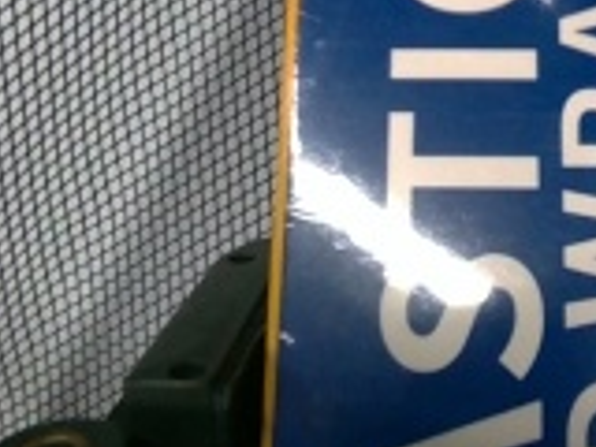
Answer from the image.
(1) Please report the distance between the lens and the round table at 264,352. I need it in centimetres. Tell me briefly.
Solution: I can't find the round table in this picture.
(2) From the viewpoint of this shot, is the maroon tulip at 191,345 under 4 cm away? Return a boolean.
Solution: I don't see the maroon tulip anywhere in the frame.
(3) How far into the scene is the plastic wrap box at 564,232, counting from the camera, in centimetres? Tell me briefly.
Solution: 6.2 cm from the camera.
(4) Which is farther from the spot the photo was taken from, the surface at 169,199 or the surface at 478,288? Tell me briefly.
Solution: The surface at 169,199 lies farther out.
